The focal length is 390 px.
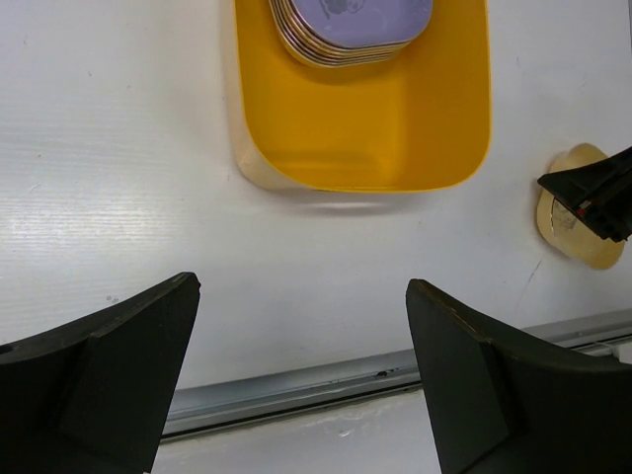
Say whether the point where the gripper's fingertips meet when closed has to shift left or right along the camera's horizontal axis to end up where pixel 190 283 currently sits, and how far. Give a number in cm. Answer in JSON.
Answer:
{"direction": "left", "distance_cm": 4.1}

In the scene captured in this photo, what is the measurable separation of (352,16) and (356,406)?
0.369m

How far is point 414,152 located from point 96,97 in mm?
294

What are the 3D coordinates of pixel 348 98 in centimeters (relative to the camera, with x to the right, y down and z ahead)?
(3.3, -14.5, 39.5)

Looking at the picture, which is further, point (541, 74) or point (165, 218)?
point (541, 74)

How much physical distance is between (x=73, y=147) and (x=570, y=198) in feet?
1.608

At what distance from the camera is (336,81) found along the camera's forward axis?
0.390 meters

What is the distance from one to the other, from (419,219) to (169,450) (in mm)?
326

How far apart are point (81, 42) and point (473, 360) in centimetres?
37.1

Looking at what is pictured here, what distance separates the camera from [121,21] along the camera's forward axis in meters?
0.324

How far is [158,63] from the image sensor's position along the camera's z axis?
1.093 feet

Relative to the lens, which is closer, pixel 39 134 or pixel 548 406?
pixel 548 406

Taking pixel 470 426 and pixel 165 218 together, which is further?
pixel 165 218

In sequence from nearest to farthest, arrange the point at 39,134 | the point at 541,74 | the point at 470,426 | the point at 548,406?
the point at 548,406, the point at 470,426, the point at 39,134, the point at 541,74

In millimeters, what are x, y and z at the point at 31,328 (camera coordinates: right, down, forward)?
(-219, 67, 295)

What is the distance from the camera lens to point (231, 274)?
0.350 meters

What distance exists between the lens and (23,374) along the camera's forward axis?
0.062 meters

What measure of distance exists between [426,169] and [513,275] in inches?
8.02

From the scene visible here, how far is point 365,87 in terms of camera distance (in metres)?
0.402

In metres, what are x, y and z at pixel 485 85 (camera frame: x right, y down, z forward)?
(0.140, -0.128, 0.318)

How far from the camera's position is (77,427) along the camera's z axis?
0.077 m

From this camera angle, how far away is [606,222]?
0.400 metres

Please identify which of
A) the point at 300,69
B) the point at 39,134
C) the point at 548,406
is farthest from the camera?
the point at 300,69

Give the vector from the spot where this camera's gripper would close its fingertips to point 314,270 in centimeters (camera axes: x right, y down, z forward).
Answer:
(0.5, 1.2, 23.0)

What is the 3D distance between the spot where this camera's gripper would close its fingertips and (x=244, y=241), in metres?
0.215

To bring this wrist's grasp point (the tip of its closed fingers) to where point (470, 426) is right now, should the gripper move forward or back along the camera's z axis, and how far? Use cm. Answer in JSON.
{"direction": "back", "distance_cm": 6.1}

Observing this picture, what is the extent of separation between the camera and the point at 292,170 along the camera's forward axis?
14.60 inches
